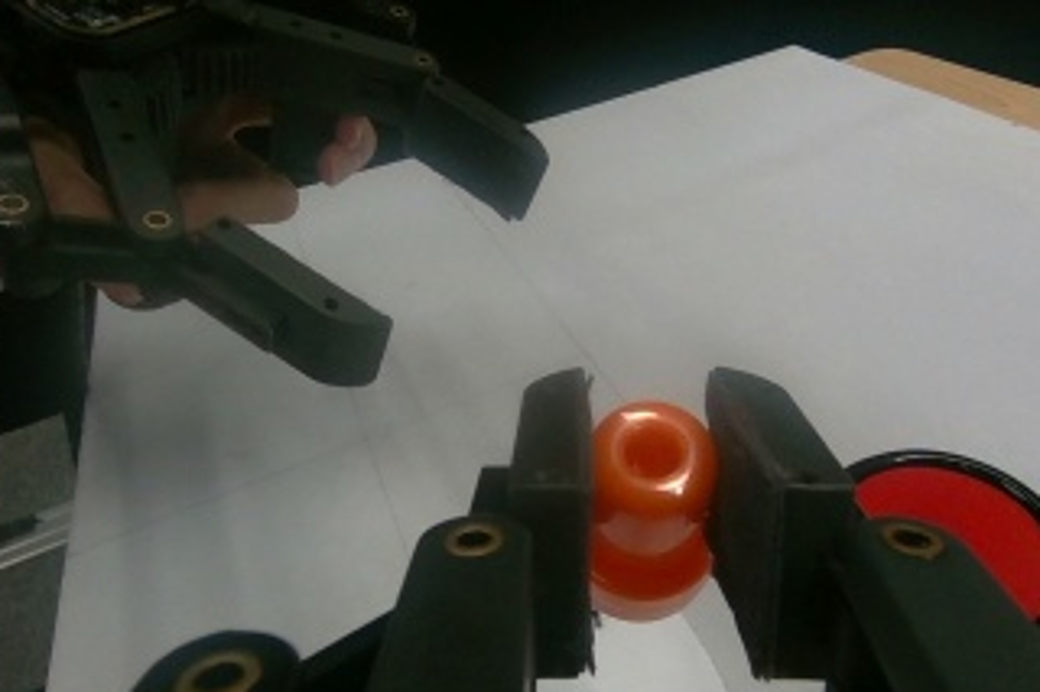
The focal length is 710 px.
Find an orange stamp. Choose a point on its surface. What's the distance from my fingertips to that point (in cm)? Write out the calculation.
Where the fingertips would meet: pixel (642, 430), depth ≈ 11.2 cm
Orange stamp: pixel (648, 501), depth ≈ 9.1 cm
Ahead = object depth − fingertip depth = 9.1 − 11.2 = -2.1 cm
Right of the fingertips ≈ -0.1 cm
Down from the fingertips ≈ 0.8 cm
Distance = √(ahead² + right² + down²) = √((-2.1)² + (-0.1)² + 0.8²) = 2.2 cm
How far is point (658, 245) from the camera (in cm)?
34.6
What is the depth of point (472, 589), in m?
0.06
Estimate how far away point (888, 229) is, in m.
0.33
